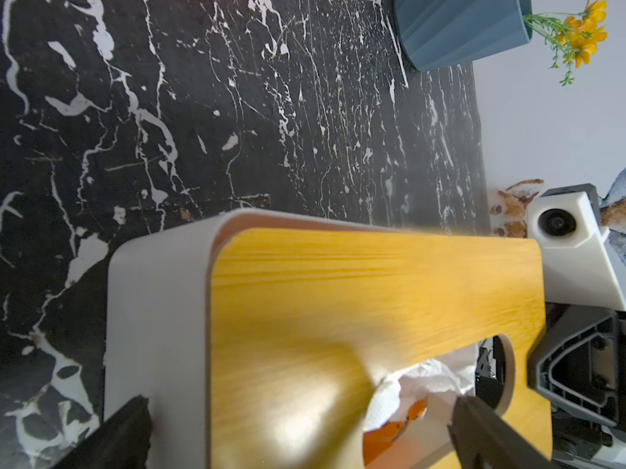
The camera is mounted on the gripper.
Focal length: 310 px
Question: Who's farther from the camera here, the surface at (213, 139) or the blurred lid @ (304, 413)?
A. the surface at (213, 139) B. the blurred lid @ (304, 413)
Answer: A

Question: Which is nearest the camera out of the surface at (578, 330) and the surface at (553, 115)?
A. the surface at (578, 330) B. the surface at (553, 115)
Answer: A

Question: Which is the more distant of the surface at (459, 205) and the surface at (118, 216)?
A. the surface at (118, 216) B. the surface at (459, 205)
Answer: B

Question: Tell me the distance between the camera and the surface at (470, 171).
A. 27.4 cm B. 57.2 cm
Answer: B

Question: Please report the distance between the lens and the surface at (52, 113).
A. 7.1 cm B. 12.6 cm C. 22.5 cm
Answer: B

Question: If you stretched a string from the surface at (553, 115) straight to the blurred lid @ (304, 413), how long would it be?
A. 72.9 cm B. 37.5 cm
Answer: A

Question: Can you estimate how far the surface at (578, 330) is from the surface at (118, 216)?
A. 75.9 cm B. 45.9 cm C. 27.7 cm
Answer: C

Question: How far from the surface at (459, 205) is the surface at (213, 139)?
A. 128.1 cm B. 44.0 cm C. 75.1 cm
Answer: B

